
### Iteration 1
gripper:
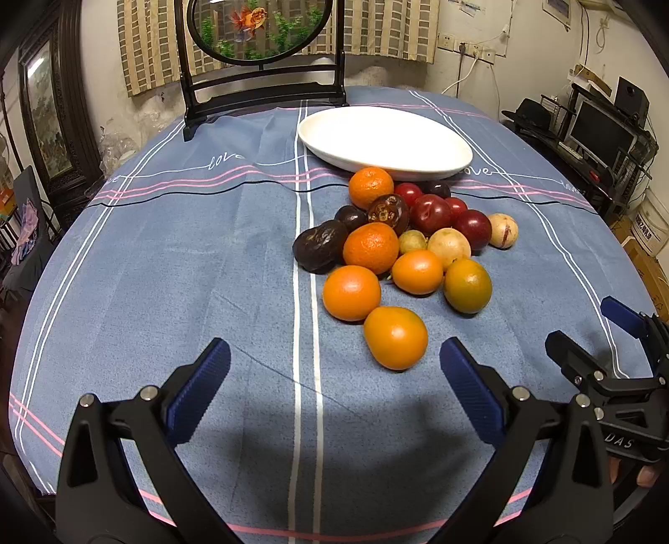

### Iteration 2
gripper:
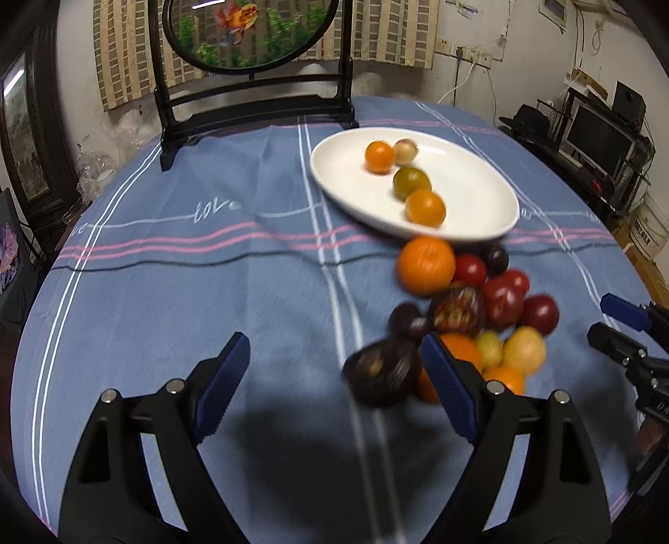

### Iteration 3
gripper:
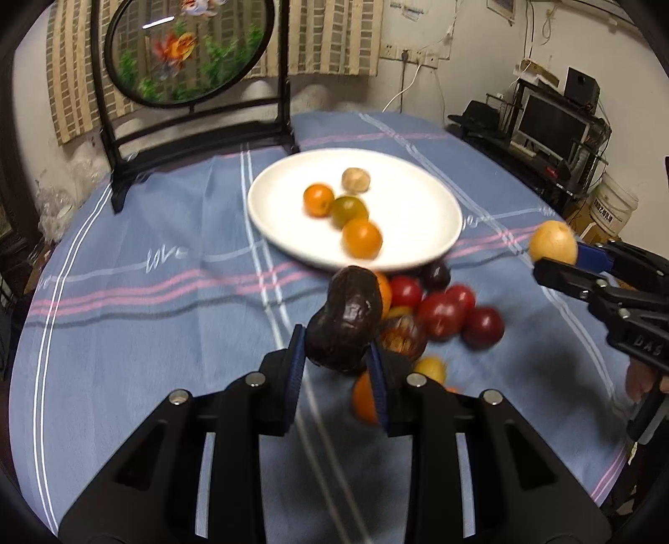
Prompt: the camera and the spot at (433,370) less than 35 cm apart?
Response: Yes.

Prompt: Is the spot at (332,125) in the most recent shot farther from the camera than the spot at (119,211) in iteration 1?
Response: Yes.

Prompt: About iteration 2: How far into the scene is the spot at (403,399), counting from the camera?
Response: About 12.7 cm.

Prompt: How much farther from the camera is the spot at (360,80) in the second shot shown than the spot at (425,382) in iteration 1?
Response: 74.3 cm.

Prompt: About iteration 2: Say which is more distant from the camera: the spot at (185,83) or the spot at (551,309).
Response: The spot at (185,83).

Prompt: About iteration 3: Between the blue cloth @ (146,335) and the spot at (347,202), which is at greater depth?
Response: The spot at (347,202).

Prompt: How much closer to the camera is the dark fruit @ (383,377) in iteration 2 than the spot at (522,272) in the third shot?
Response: 12.6 cm.

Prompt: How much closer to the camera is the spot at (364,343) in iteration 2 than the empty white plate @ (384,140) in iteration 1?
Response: 19.6 cm.

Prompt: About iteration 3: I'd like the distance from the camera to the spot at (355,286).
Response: About 10.2 cm.

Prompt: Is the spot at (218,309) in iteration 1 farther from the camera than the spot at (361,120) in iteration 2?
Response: No.

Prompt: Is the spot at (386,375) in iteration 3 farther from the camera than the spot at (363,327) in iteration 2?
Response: No.

